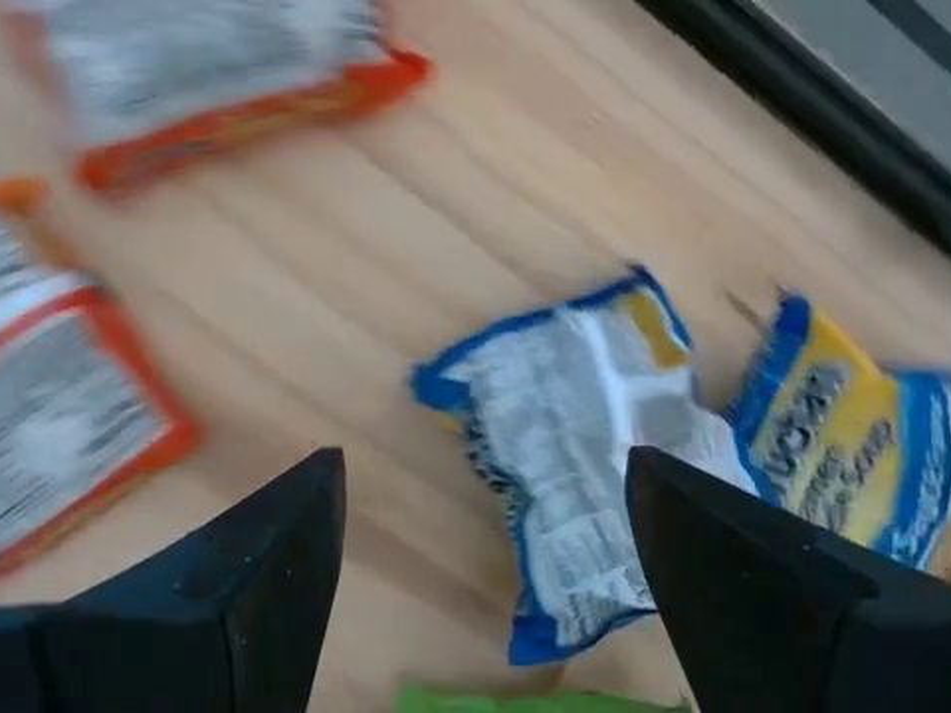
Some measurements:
Measured left/right from the fingertips, the blue packet at (567, 486) sits 36 millimeters right.
In the pointing direction, the distance still to close between the jaws and the blue packet at (567, 486) is 99 millimeters.
Measured in the wrist cam image, the blue packet at (567, 486)'s vertical distance from the end effector's aim line is 64 millimeters down.
